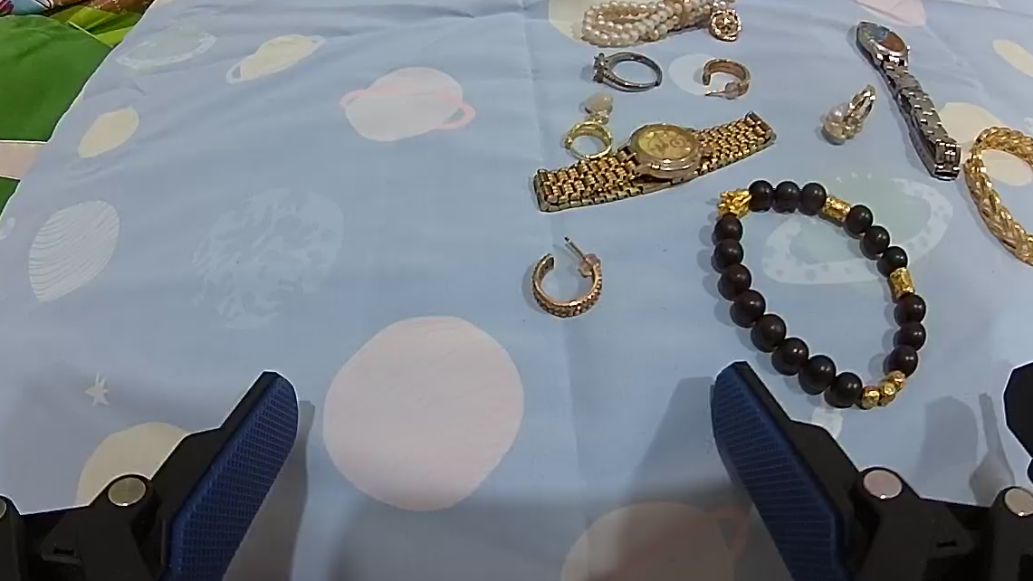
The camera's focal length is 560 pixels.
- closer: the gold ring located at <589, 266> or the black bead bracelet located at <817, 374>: The black bead bracelet.
